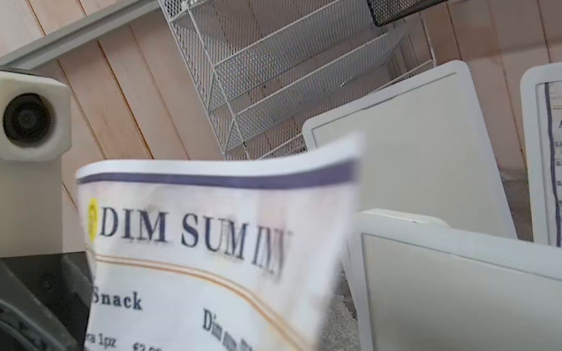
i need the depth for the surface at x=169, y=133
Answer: 72.2 cm
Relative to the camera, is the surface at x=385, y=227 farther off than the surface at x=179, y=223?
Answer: Yes
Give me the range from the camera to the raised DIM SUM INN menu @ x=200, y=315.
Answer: 9.8 cm
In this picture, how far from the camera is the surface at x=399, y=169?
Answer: 51.0 cm
